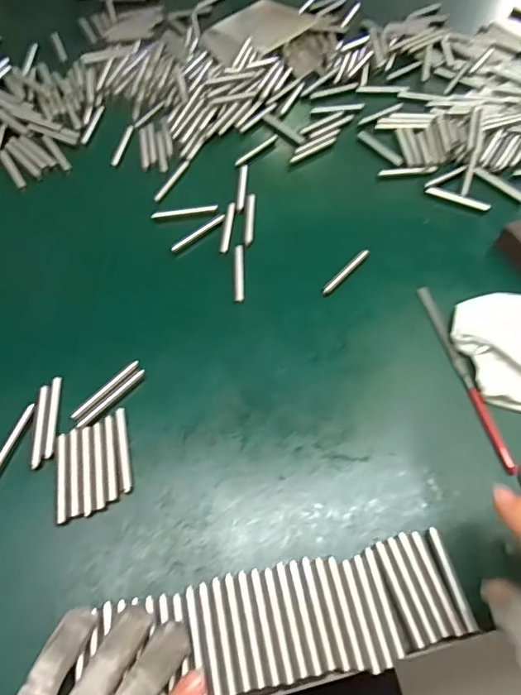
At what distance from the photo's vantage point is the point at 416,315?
1.276ft

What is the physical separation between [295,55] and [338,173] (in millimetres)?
202

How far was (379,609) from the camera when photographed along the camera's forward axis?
0.277m

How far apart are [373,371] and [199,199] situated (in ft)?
0.749

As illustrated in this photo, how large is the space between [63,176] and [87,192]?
35 mm

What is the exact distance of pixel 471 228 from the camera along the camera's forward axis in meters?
0.441

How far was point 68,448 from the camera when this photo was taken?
321 mm

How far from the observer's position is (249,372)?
1.158 feet

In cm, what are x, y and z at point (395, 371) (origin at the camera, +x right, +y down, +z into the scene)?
(10.4, 1.8, 36.4)

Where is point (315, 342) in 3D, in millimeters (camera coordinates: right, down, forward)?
(43, -4, 370)

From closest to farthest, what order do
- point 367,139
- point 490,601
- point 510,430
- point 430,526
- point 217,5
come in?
point 490,601
point 430,526
point 510,430
point 367,139
point 217,5

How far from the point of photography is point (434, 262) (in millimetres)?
423

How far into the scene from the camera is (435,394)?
1.163 feet

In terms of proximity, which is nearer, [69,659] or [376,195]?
[69,659]

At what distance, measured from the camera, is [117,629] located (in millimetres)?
257

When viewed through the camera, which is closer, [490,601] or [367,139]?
[490,601]

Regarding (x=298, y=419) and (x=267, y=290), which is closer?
(x=298, y=419)

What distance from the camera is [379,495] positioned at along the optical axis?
0.316 m

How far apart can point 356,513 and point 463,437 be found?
9.7 centimetres

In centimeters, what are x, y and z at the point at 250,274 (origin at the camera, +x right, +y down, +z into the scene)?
(-0.9, -6.2, 40.2)

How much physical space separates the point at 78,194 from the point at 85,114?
11.3 cm

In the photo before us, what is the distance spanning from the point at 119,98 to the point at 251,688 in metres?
0.544

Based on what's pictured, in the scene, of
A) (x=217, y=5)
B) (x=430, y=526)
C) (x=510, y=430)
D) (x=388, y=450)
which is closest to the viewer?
(x=430, y=526)
